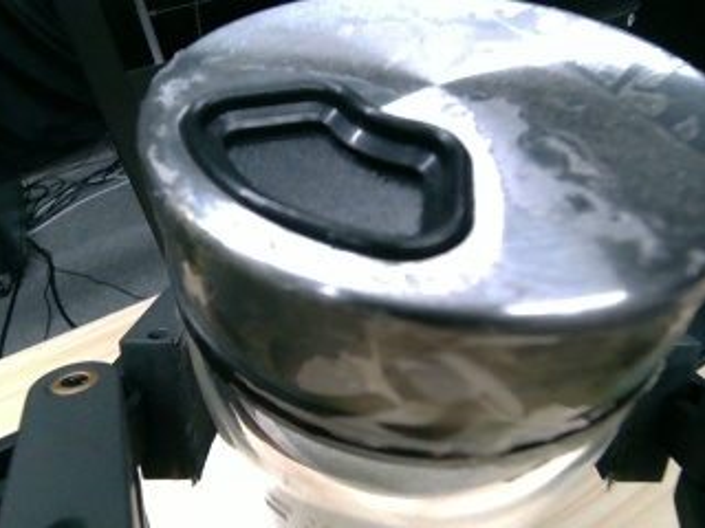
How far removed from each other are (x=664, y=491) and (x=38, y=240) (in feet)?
5.97

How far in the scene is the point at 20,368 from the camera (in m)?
0.39

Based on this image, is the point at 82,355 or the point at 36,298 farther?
the point at 36,298

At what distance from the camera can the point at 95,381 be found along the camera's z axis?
0.07 meters

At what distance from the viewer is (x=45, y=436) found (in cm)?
5.8

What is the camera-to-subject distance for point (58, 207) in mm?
1734

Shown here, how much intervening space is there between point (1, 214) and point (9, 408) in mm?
1287

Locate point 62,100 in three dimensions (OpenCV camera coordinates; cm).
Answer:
(-108.3, -61.4, 175.7)

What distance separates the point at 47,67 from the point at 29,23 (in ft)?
0.48

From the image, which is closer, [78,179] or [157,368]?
[157,368]

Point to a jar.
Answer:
[450, 273]

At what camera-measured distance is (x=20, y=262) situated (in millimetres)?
1421

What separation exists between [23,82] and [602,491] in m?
2.08

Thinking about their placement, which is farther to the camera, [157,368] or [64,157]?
[64,157]

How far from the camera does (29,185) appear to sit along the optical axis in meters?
1.87

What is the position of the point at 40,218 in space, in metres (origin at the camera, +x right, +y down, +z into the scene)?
(-1.119, -0.163, 1.687)

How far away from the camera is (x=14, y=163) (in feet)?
5.98

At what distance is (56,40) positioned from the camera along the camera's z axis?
5.364 ft
